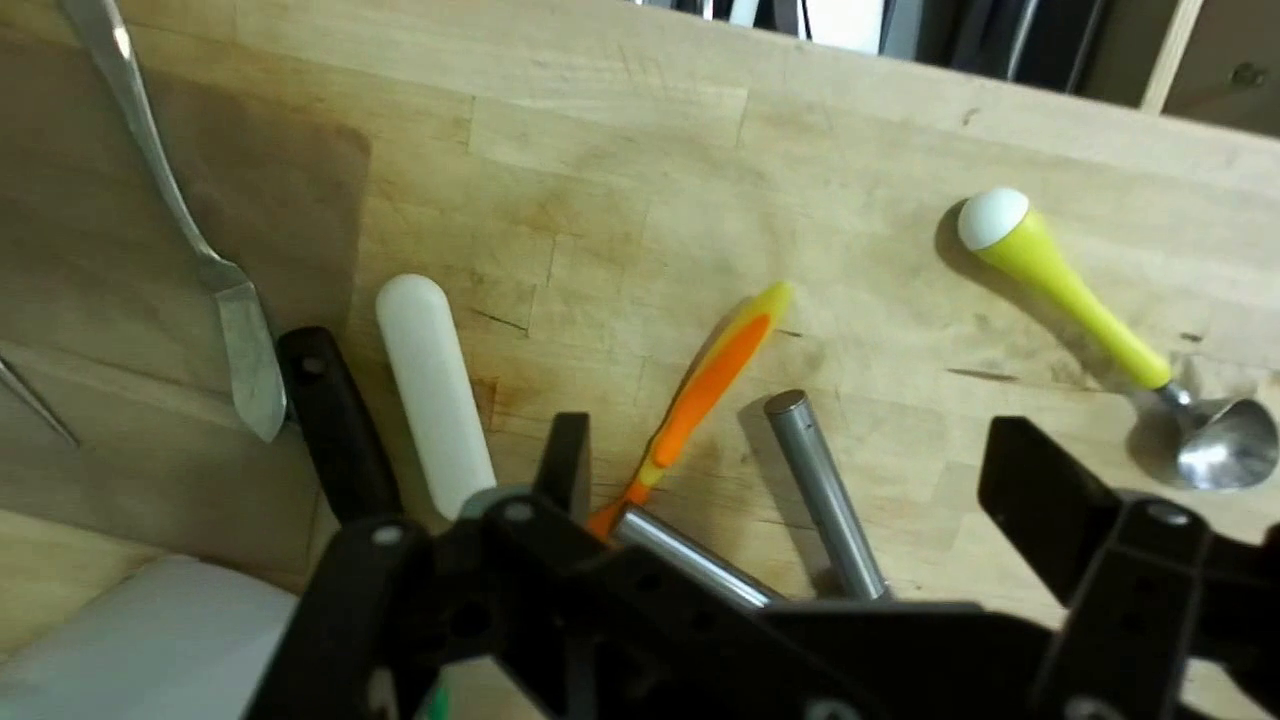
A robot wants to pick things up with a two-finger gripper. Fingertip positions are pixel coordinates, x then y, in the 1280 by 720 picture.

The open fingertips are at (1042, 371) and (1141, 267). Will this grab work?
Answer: Yes

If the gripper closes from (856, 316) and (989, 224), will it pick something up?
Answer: No

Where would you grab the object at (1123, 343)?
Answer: [[1026, 321], [1095, 262]]

